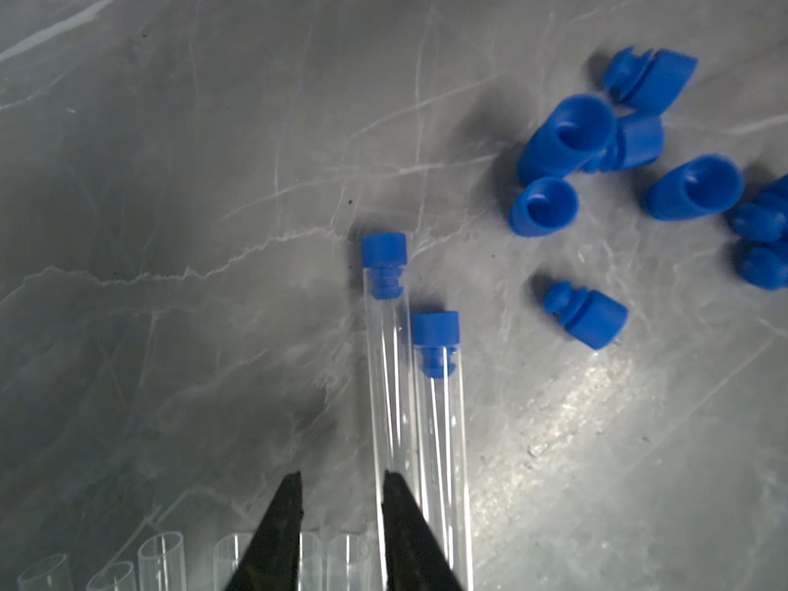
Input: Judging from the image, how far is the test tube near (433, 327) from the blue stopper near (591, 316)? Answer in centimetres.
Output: ~5 cm
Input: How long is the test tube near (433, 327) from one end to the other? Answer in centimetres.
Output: ~6 cm
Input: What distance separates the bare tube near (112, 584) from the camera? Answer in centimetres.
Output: ~14 cm
